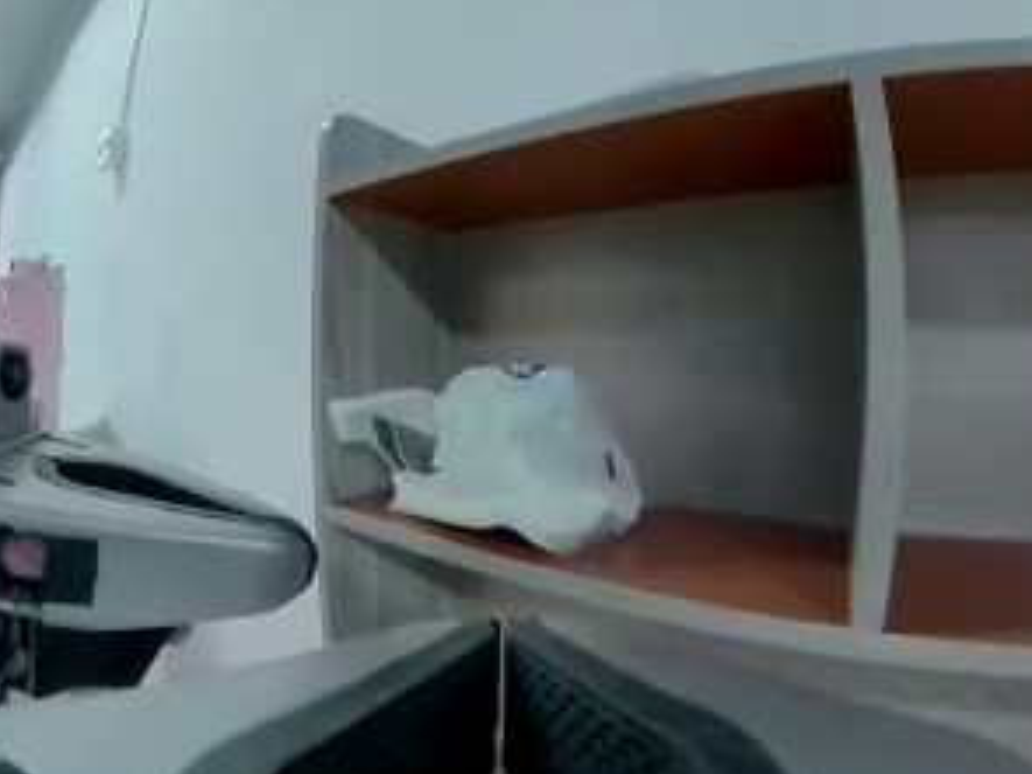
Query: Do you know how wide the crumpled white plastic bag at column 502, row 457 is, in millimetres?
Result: The true width of the crumpled white plastic bag at column 502, row 457 is 80 millimetres.
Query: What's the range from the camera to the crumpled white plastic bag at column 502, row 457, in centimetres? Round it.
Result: The crumpled white plastic bag at column 502, row 457 sits 25 centimetres from the camera.
